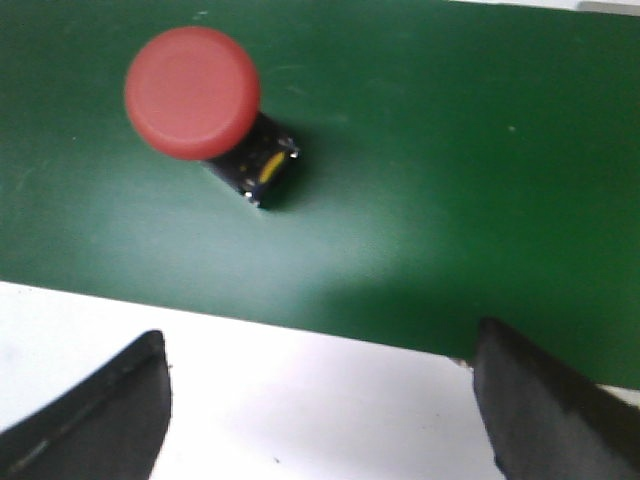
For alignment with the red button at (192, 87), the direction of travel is left.
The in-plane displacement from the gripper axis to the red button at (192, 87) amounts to 3.6 cm left and 6.0 cm up.
